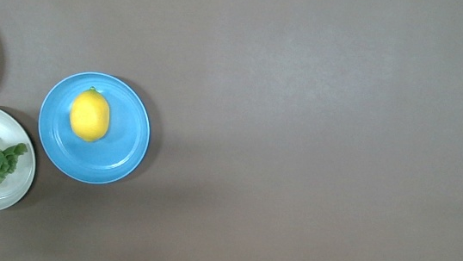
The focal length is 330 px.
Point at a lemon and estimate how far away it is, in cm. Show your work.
Pixel: (90, 115)
Edge pixels: (79, 95), (100, 137)
Apparent size = sqrt((100 - 79)**2 + (137 - 95)**2) = 47 px
True size ~ 7.6 cm
Distance = focal length * true size / apparent size = 330 * 7.6 / 47 = 53.4 cm
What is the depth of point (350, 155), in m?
0.610
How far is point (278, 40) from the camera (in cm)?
58.2
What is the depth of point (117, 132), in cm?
60.0
